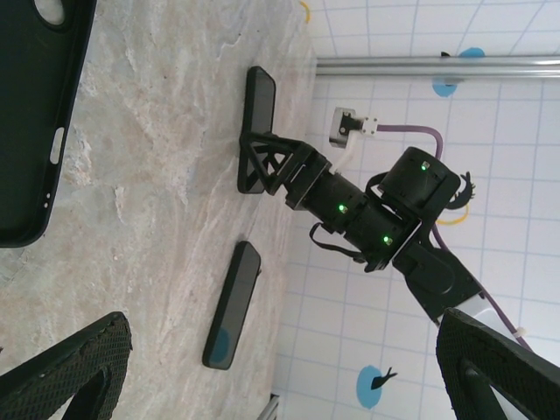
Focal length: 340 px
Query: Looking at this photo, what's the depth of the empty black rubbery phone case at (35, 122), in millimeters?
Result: 162 millimeters
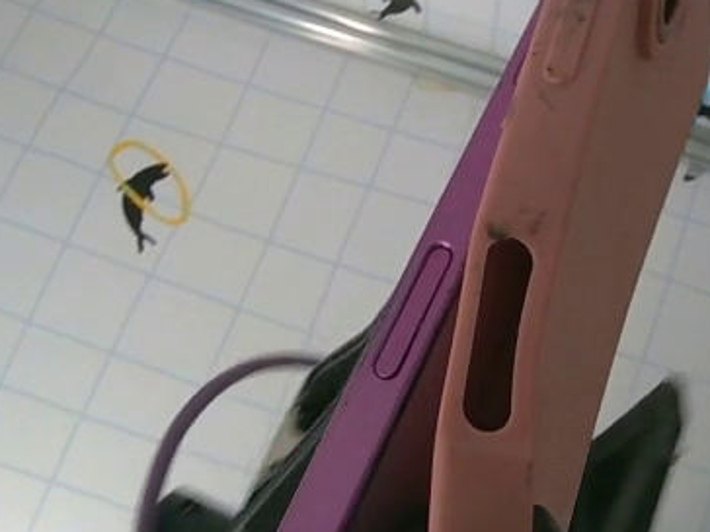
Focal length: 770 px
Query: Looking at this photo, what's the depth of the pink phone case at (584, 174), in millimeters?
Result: 83 millimeters
